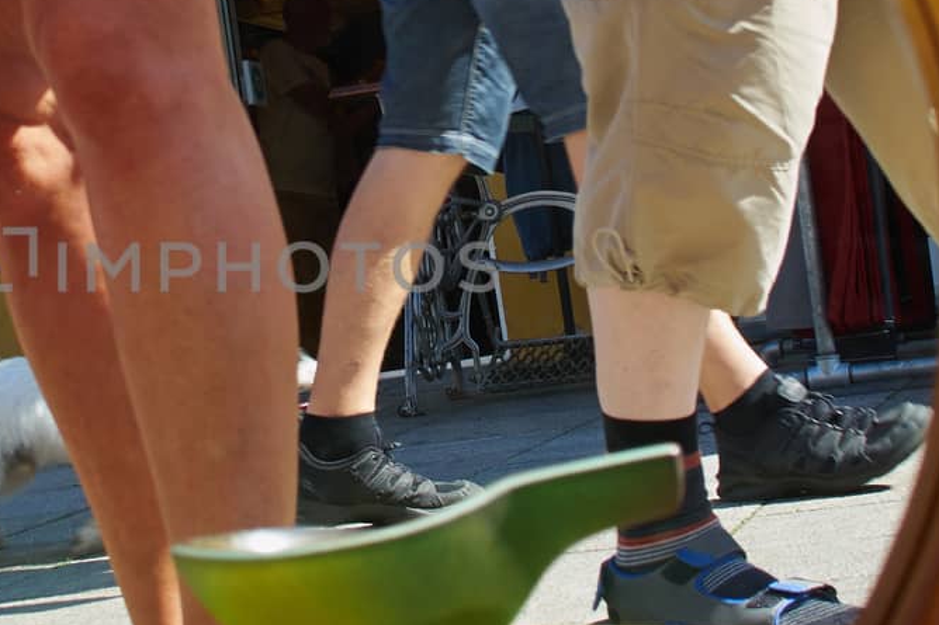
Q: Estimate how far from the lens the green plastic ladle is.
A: About 1.65 m.
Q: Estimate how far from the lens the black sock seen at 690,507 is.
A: About 2.43 m.
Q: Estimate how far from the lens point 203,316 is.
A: About 1.88 m.
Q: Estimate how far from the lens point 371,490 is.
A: About 3.17 m.
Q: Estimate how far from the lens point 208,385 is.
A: About 1.88 m.
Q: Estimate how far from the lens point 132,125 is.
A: About 1.90 m.
